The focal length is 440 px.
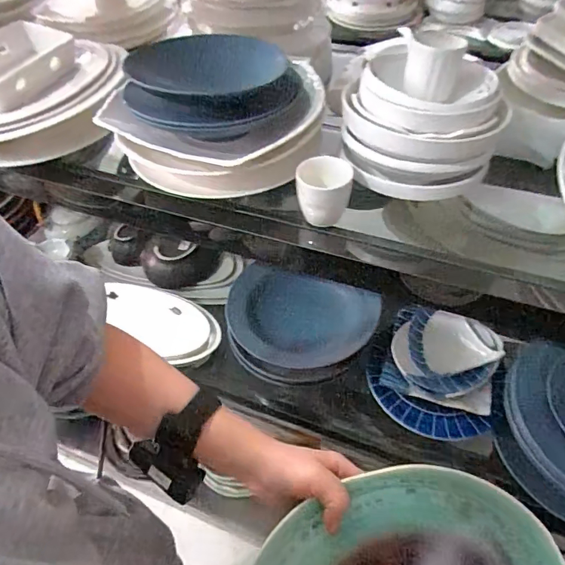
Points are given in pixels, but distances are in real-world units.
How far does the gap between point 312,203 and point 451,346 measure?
35.3 centimetres

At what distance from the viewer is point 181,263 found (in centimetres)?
93.1

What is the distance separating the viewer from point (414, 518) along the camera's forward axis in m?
0.36

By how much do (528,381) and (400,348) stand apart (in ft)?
0.63

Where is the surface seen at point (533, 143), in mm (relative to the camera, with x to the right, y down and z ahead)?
(360, -200, 637)

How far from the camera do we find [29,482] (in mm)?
231

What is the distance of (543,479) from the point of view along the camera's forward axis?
625mm

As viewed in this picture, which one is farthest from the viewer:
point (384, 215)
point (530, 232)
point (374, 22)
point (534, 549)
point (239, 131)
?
point (374, 22)

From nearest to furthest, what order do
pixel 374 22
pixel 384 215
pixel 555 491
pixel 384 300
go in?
pixel 555 491 < pixel 384 300 < pixel 384 215 < pixel 374 22

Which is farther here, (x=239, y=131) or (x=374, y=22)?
(x=374, y=22)

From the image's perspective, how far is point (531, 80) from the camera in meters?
0.66

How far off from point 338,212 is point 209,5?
0.48m

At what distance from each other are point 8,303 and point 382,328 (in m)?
0.61

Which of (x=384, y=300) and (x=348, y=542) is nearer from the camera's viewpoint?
(x=348, y=542)

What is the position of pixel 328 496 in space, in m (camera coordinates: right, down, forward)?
(0.035, 0.166, 0.344)

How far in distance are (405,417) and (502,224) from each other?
0.47 m

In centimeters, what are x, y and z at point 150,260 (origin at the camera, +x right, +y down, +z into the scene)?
(-27.8, -4.7, 93.3)

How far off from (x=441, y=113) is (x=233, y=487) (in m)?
0.96

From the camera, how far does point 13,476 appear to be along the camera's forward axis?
0.737 feet

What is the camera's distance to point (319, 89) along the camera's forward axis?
0.63m

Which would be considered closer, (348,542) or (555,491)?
(348,542)

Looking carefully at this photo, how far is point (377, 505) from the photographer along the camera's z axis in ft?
1.20

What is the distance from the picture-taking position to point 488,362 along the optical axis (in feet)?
2.25
